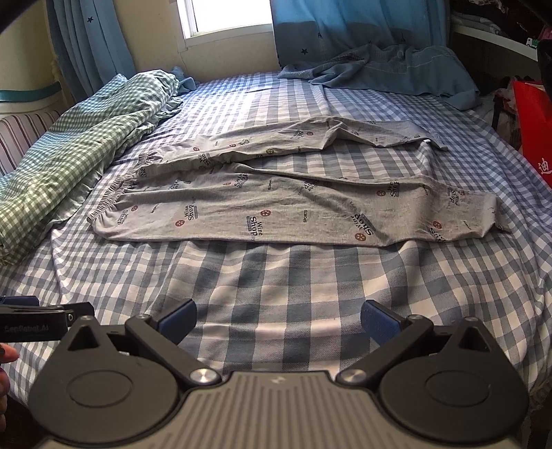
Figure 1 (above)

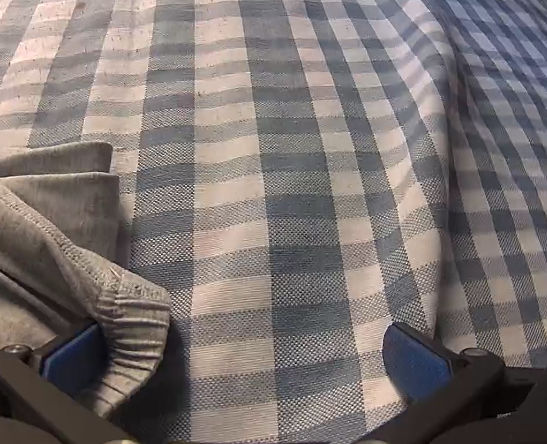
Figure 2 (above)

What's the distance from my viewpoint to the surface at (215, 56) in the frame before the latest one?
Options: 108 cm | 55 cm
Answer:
108 cm
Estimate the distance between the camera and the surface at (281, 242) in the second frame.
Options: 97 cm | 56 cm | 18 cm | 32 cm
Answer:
18 cm
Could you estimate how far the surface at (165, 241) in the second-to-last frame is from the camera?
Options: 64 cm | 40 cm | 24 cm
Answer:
40 cm
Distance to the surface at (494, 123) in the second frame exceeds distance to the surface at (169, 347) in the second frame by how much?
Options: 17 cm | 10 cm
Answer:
10 cm
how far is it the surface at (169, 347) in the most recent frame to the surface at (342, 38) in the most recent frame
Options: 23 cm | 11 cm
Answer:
23 cm
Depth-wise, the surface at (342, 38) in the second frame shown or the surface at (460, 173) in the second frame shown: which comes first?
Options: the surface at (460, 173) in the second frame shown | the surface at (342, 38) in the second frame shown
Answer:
the surface at (460, 173) in the second frame shown
